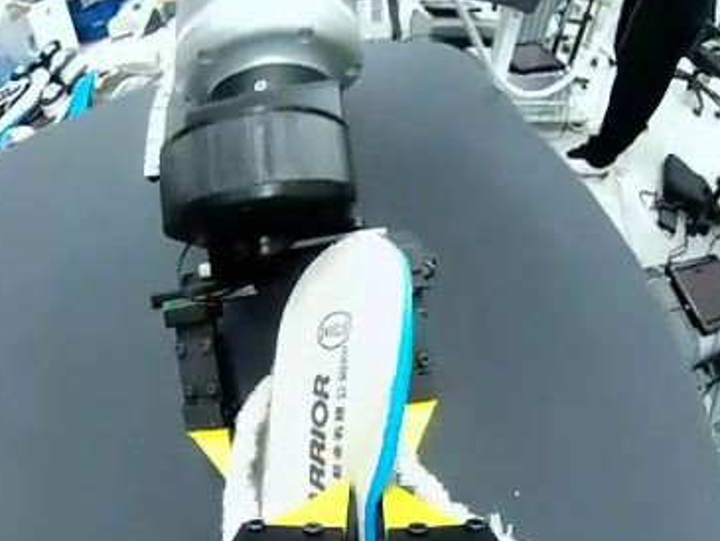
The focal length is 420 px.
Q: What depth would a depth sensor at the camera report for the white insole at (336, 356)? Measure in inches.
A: 4.8 inches
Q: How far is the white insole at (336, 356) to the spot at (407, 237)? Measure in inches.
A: 3.1 inches
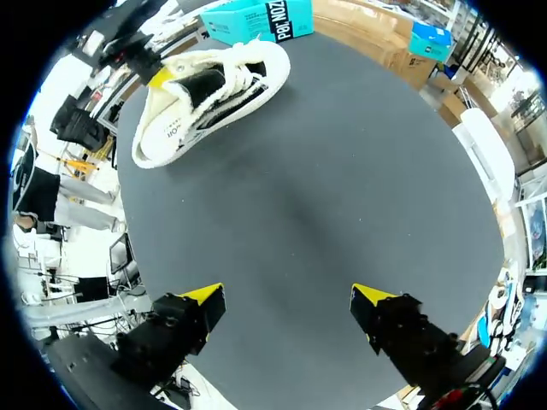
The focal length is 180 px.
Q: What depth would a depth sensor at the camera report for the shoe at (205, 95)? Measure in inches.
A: 6.0 inches
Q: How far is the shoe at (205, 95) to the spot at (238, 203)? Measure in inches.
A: 6.0 inches
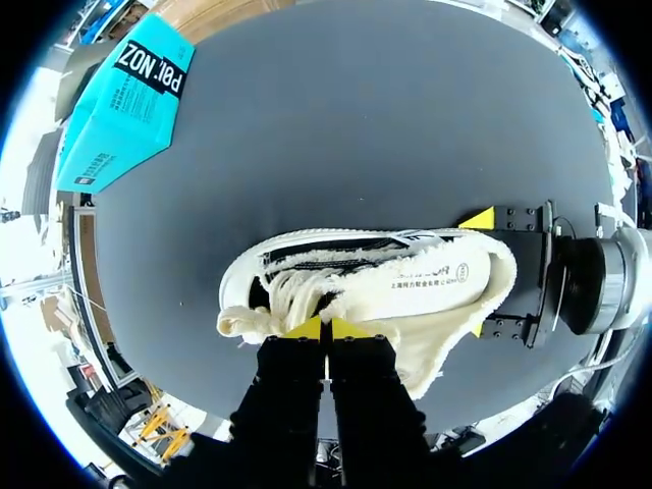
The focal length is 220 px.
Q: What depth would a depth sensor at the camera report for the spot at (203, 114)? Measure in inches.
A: 8.6 inches
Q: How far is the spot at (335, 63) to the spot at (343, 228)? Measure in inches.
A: 7.6 inches
